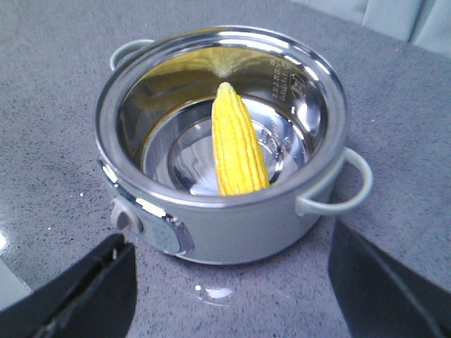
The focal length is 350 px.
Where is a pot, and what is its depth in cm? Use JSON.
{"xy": [153, 122], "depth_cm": 40.5}
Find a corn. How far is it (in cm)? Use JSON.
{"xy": [242, 172], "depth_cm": 32.6}
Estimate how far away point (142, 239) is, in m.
0.33
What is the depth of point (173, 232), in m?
0.28
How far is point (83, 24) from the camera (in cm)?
65.8
